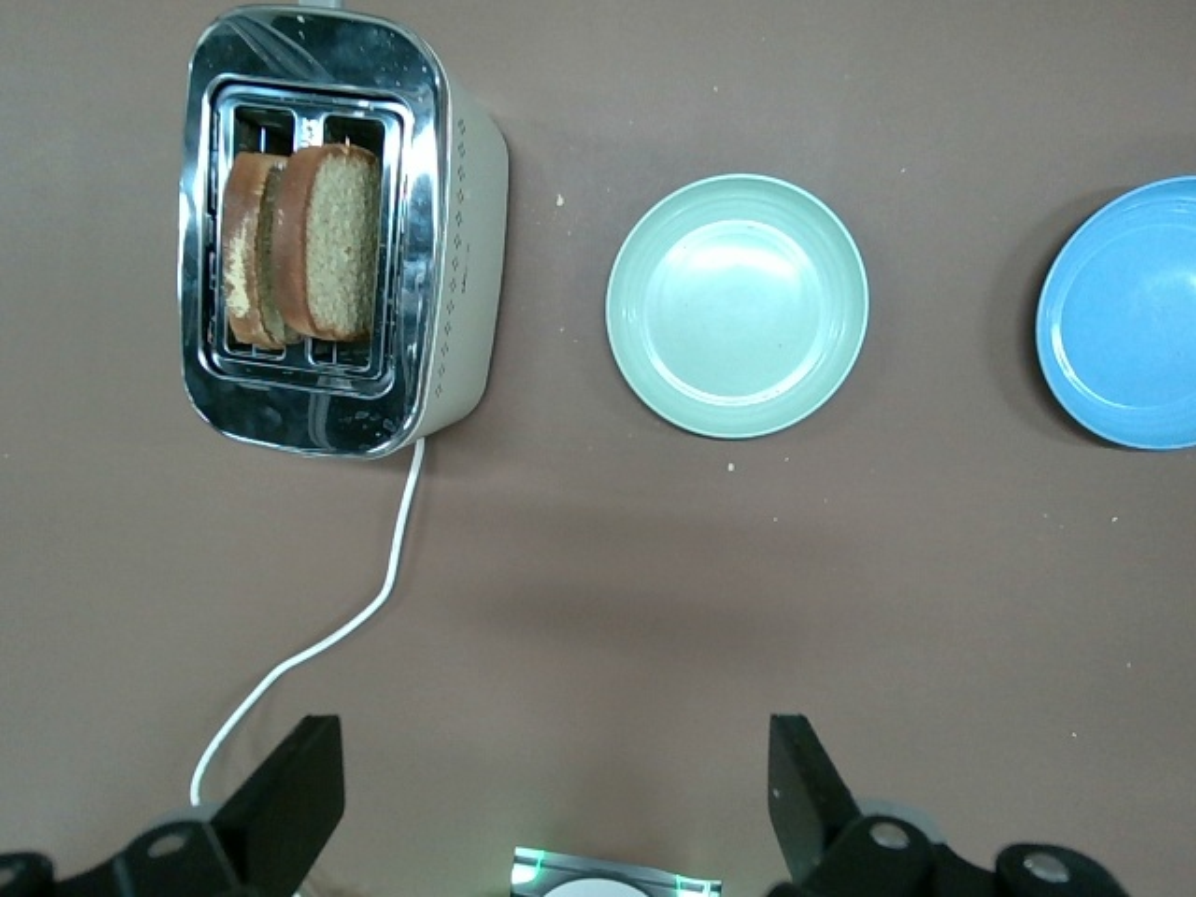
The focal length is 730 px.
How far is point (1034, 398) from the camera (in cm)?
56.9
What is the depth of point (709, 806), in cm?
65.8
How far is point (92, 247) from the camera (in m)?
0.606
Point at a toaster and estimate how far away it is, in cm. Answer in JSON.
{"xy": [469, 243], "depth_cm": 47.2}
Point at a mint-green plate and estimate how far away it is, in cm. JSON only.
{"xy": [737, 307], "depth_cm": 56.9}
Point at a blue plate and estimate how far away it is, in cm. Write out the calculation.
Pixel: (1131, 316)
Endpoints: (1115, 200), (1115, 443)
Size in pixels = 443 - 200 = 243 px
Physical size ≈ 18.0 cm
Depth = focal length · physical size / size in pixels = 730 · 18.0 / 243 = 54.1 cm
